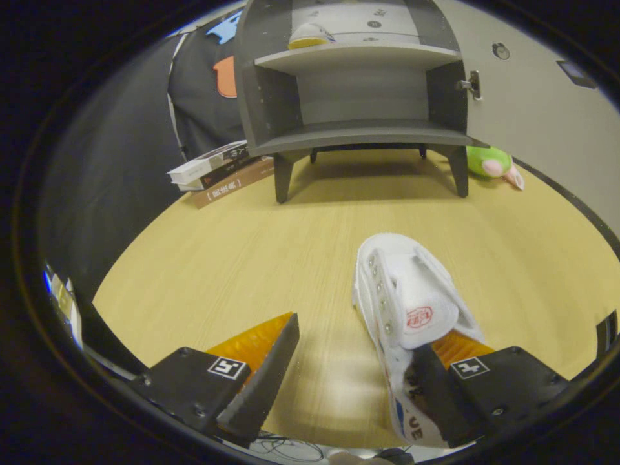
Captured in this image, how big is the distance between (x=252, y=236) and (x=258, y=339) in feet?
0.75

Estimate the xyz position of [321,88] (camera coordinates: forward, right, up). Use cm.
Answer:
(42.7, 0.6, 44.6)

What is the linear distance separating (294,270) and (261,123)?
284 millimetres

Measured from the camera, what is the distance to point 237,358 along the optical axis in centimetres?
8.5

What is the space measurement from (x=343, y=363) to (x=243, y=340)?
0.275 ft

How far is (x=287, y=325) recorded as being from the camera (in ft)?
0.42

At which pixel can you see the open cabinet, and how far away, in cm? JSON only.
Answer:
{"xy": [360, 97], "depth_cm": 42.9}

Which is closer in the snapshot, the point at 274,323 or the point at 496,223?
the point at 274,323

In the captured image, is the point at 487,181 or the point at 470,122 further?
the point at 487,181

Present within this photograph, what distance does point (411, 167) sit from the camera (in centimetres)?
44.4

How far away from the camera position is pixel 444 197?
312mm

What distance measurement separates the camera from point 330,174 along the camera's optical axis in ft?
1.54

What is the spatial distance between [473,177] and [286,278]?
0.48 metres

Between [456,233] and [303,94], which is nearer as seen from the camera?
[456,233]

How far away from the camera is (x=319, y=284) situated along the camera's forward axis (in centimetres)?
21.2

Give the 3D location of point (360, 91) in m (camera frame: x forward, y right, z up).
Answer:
(0.415, 0.111, 0.432)

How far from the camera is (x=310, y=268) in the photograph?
0.23m

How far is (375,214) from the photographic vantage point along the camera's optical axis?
12.09 inches
